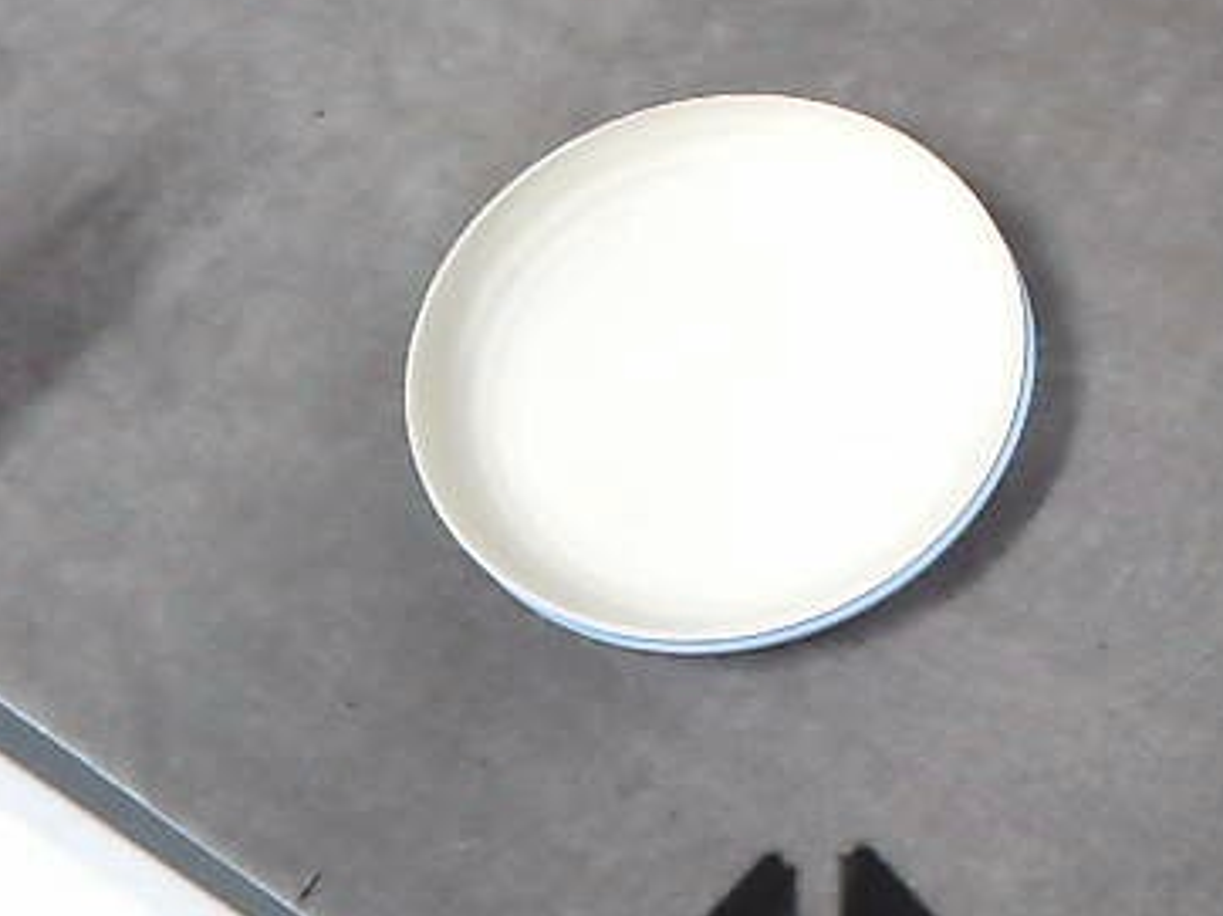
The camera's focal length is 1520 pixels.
Let's figure out how wide the white plate is.
201 mm
In this picture, how far from the camera is the white plate?
511 mm
